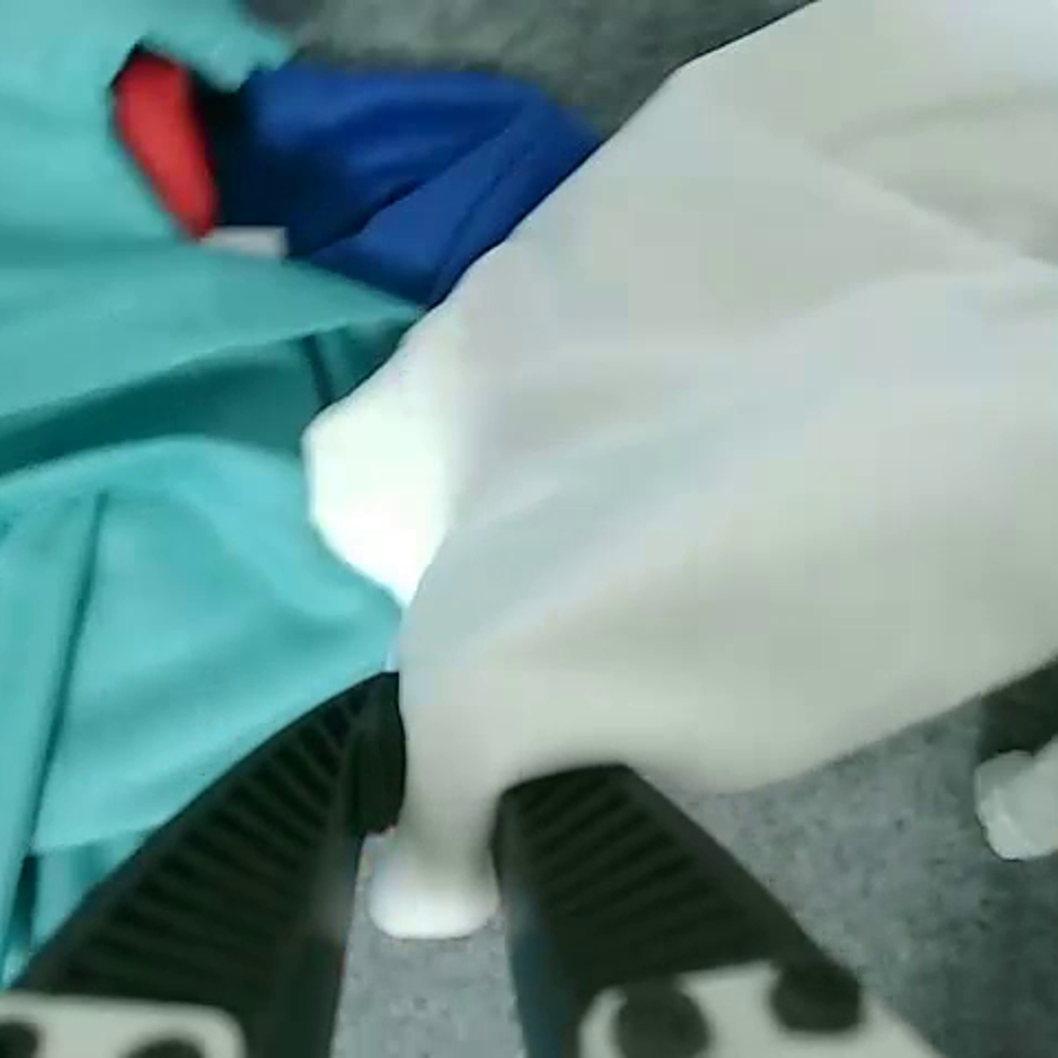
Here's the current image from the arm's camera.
**Question:** How wide does the red shirt near column 170, row 135 measure in mm?
**Answer:** ~14mm

**Question:** The teal shirt near column 3, row 552 is how far from the blue shirt near column 400, row 166 in mm?
**Answer:** ~107mm

**Question:** Identify the one closer to the camera: the blue shirt near column 400, row 166 or the teal shirt near column 3, row 552.
**Answer:** The teal shirt

